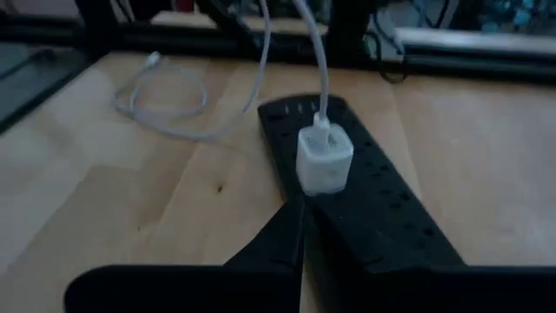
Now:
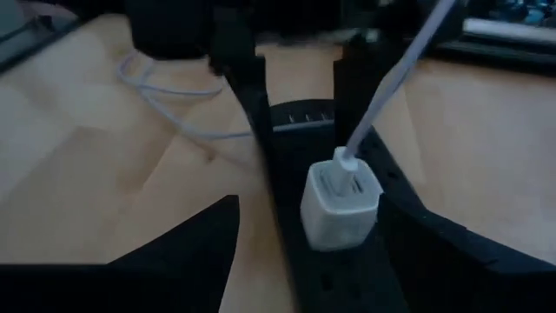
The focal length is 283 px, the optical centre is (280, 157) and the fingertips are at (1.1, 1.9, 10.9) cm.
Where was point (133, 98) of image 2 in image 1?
[143, 131]
